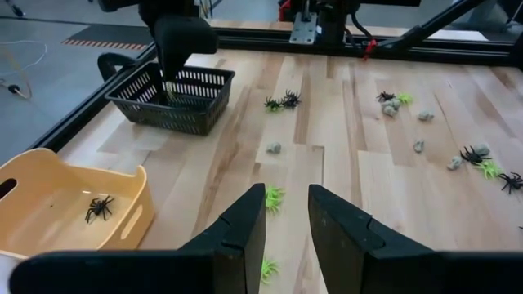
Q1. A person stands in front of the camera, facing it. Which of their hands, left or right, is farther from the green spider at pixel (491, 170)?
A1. right

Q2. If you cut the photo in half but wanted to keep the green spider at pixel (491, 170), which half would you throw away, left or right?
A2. left

